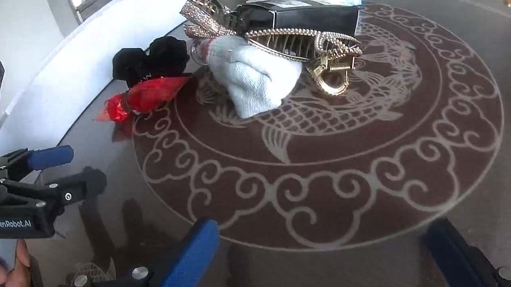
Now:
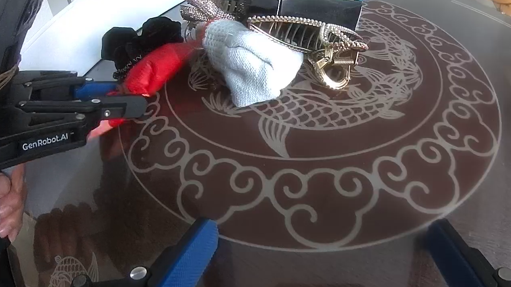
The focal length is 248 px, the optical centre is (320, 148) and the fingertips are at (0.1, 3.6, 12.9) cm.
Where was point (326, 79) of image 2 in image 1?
[324, 86]
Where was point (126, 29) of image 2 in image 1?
[135, 49]
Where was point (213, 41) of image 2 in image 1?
[215, 57]
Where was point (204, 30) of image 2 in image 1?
[207, 47]
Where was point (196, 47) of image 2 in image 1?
[202, 63]
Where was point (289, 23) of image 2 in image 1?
[285, 35]
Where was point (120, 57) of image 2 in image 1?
[131, 76]
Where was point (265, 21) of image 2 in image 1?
[262, 35]
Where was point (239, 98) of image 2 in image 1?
[242, 110]
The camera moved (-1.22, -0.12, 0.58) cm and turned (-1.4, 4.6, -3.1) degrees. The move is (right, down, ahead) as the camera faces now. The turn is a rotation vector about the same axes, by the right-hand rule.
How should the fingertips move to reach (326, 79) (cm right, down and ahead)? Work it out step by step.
In image 1: (324, 86)
Lens distortion: small
Corrected for the turn = (324, 86) rotated by (1.4, -4.6, 3.1) degrees = (308, 79)
Shift in x = 308 − 326 = -18 px
Pixels from centre = 308 − 320 = -12 px
Depth = (focal length × move right − pixels from centre × move ahead) ÷ shift = (248 × (-1.22) − (-12) × 0.58) ÷ (-18) = (-302.56 − (-6.96)) ÷ (-18) = -295.6 ÷ (-18) = 16.4 cm
Right of the camera ≈ 0.3 cm
Down from the camera ≈ -4.7 cm
From the fingertips = (right, down, depth) − fingertips = (0.3, -4.7, 16.4) − (0.1, 3.6, 12.9) = (0.2, -8.3, 3.5) cm
Would the fingertips close on that exact spot? no
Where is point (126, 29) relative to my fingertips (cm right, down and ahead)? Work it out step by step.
In image 1: (135, 49)
Lens distortion: too large to triangulate
Depth by eye ≈ 17.5 cm
Right of the camera ≈ -20.2 cm
Down from the camera ≈ -12.4 cm
From the fingertips = (right, down, depth) − fingertips = (-20.2, -12.4, 17.5) − (0.1, 3.6, 12.9) = (-20.3, -16.0, 4.6) cm
Would the fingertips close on that exact spot? no
